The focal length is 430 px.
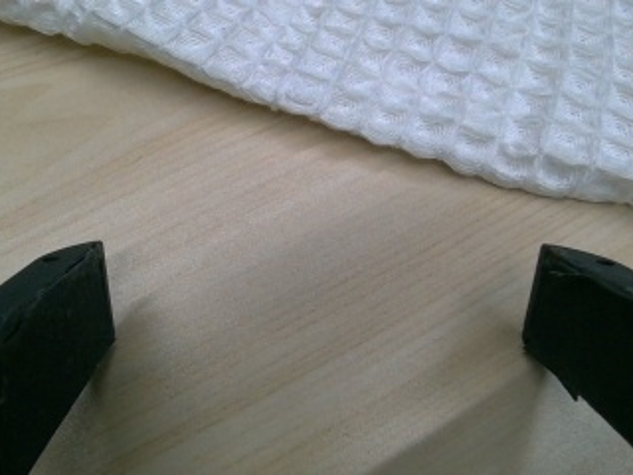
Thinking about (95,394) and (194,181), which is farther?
(194,181)

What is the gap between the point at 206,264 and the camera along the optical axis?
0.103m

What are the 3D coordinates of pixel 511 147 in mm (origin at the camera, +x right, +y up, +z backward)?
(52, 24, -121)

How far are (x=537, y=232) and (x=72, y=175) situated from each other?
4.86 inches

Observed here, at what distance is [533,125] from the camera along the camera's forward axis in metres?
0.125

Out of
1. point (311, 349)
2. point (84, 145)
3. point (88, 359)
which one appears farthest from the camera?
point (84, 145)

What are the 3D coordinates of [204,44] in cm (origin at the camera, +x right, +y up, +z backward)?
(-3.5, 6.0, -13.0)

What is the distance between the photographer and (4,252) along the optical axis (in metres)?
0.101

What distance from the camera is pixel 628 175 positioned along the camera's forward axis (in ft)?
0.397

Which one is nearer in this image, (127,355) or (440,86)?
(127,355)

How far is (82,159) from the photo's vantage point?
0.115 m

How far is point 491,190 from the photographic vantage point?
0.390ft

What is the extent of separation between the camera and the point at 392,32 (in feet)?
0.456

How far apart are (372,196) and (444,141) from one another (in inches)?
1.04

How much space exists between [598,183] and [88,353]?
132 millimetres

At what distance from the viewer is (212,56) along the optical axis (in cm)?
12.8

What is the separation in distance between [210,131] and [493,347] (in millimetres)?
92

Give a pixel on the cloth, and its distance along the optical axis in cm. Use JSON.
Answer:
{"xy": [477, 90], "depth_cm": 12.9}
